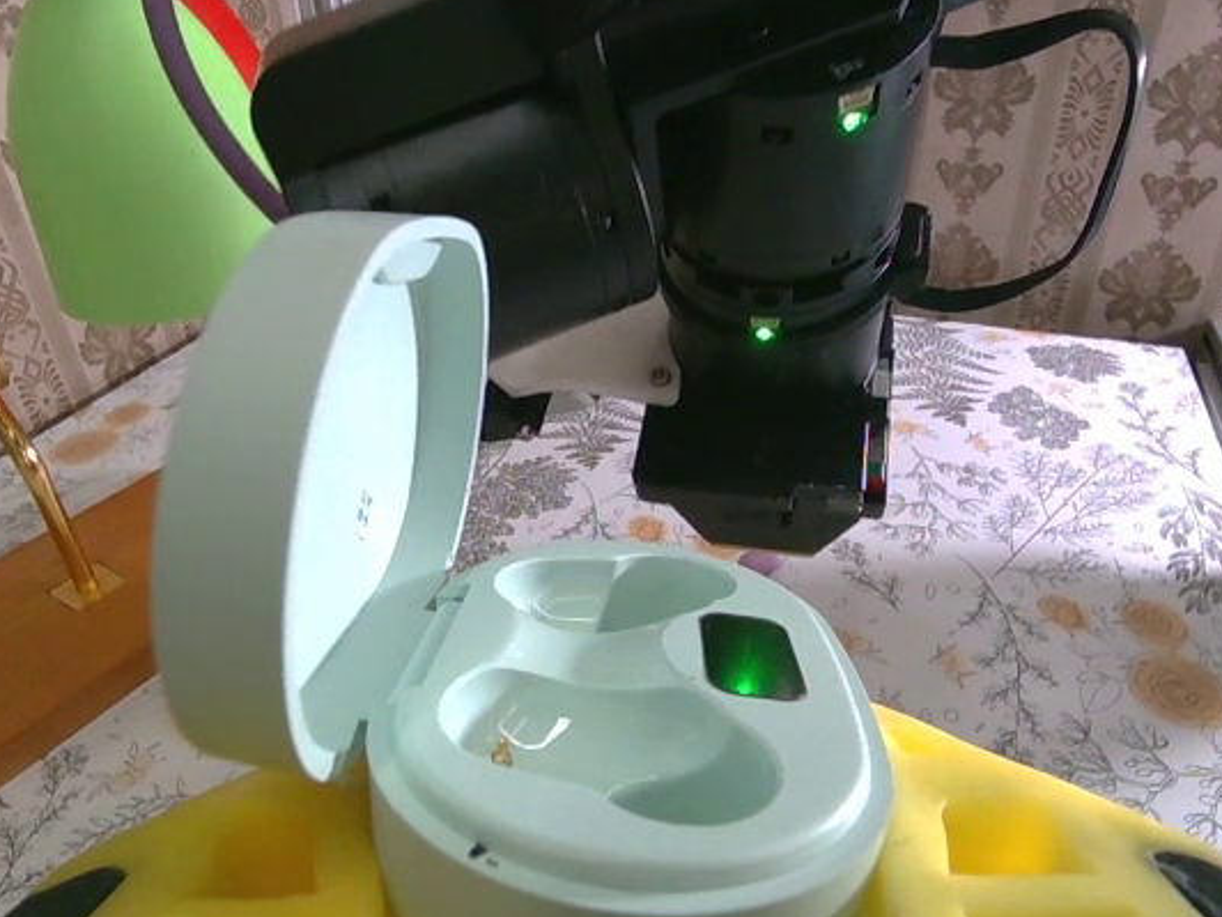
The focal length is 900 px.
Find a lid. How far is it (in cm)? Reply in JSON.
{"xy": [297, 345], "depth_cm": 5.5}
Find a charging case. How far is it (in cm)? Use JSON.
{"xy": [619, 741], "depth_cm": 6.8}
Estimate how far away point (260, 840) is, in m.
0.069
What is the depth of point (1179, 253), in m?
0.649
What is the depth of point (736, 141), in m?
0.167
